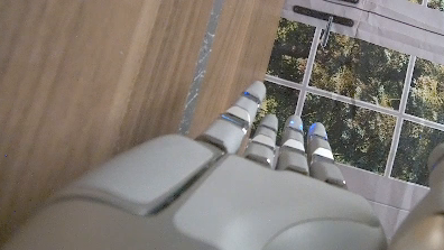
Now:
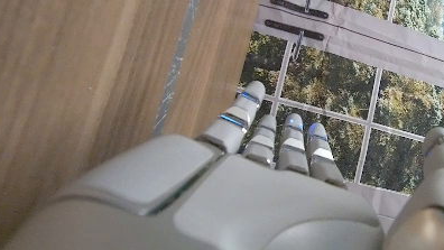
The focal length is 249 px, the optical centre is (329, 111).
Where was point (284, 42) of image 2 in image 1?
[312, 28]
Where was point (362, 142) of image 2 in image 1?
[393, 134]
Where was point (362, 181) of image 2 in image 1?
[393, 174]
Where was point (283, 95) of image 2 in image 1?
[311, 84]
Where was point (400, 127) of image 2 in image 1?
[435, 119]
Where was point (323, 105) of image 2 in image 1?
[352, 95]
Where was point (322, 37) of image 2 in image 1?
[352, 23]
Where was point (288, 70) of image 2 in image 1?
[316, 57]
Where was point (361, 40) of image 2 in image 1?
[393, 26]
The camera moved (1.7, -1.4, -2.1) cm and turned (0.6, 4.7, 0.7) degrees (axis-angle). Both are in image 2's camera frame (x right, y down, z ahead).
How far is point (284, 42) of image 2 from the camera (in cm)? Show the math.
In image 1: (312, 28)
Lens distortion: small, but non-square pixels can throw off triangulation
Depth ≈ 52.1 cm
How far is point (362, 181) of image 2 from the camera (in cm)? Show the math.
In image 1: (393, 174)
Lens distortion: small, but non-square pixels can throw off triangulation
Depth ≈ 52.1 cm
